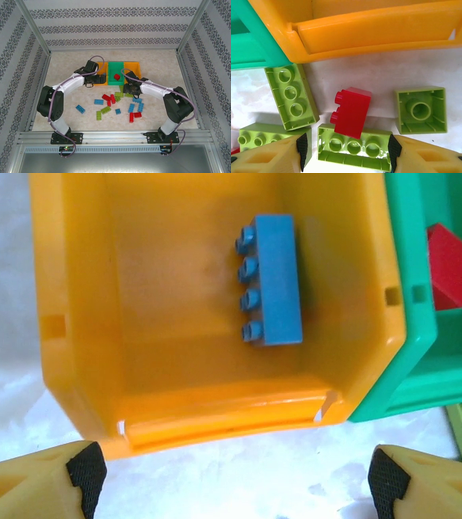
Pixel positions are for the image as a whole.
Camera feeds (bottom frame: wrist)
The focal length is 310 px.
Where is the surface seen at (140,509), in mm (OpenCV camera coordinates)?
(-49, 89, 169)

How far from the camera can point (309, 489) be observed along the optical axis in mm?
187

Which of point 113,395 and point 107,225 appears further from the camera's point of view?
point 107,225

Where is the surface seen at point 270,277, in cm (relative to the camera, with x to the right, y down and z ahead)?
(1.9, -3.3, 15.2)

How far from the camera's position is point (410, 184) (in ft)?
0.373

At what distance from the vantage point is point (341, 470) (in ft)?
0.627

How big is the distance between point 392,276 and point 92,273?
0.114 m

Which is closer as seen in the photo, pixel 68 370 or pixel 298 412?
pixel 68 370

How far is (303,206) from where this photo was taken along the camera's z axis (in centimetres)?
16.1

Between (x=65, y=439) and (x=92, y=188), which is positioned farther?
(x=65, y=439)

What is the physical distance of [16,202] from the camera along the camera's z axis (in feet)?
0.530

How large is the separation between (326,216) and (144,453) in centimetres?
13.5

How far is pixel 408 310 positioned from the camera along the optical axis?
0.113 metres

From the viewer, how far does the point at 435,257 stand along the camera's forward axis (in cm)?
16.6

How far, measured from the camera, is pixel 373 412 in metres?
0.152

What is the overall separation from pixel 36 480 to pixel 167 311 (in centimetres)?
11.5

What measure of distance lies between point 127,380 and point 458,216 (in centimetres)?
23.5
